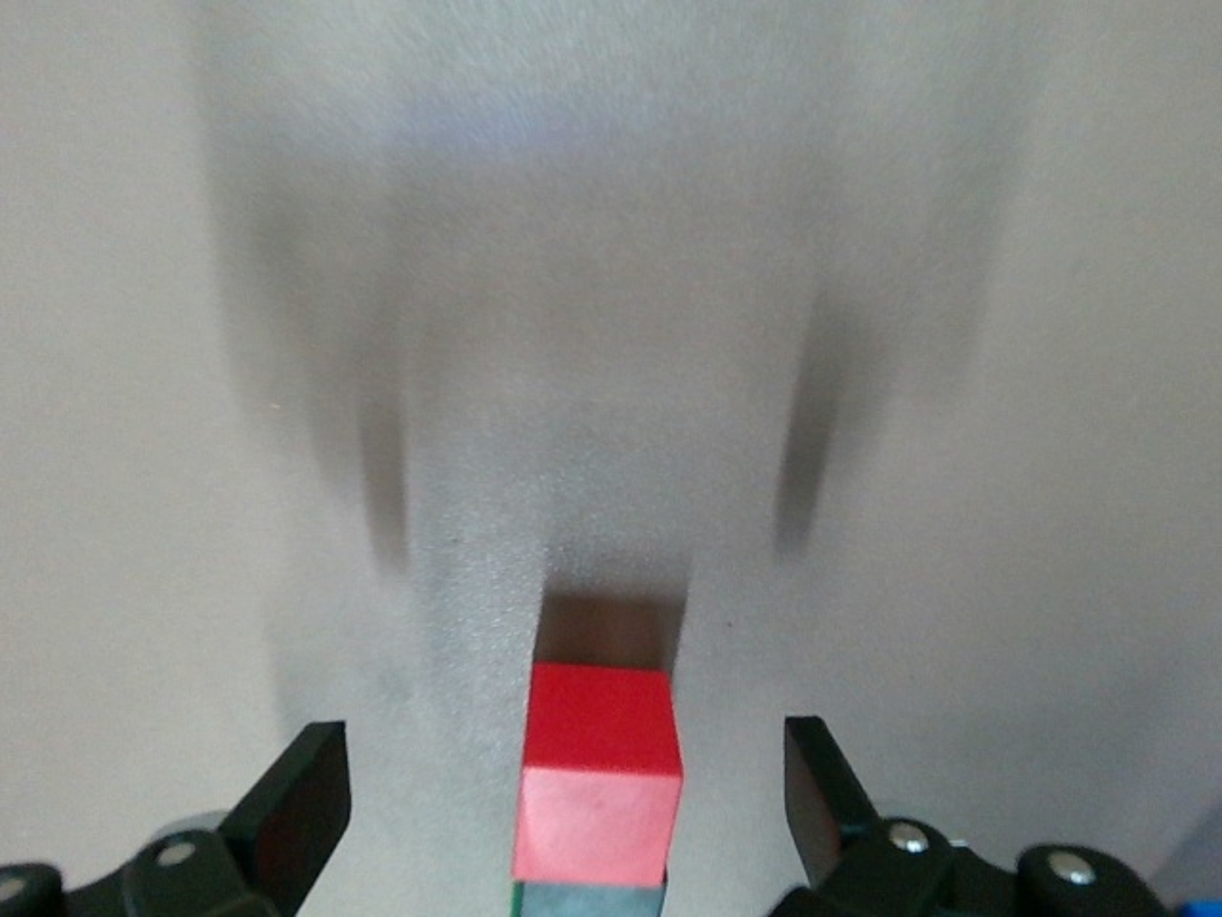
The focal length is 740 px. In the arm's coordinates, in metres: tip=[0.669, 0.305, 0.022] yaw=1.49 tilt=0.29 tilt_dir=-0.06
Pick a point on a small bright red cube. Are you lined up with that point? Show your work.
Small bright red cube: pixel (602, 770)
Spot straight below the gripper: (566, 730)
Gap right in the image: about 0.008 m
Gap up in the image: about -0.003 m
Image right, in the arm's axes = (cos(yaw), sin(yaw)) = (cos(1.49), sin(1.49)) = (0.081, 0.997)
Image up, in the arm's axes = (-sin(yaw), cos(yaw)) = (-0.997, 0.081)
Move = gap right * image right + gap up * image up = 0.008 * (0.081, 0.997) + (-0.003) * (-0.997, 0.081) = (0.004, 0.008) m
Goal = tip + move = (0.669, 0.305) + (0.004, 0.008) = (0.673, 0.313) m
Distance to move = sqrt(0.004^2 + 0.008^2) = 0.009 m
Lined up (within 0.02 m)? 0.009 < 0.02, so yes
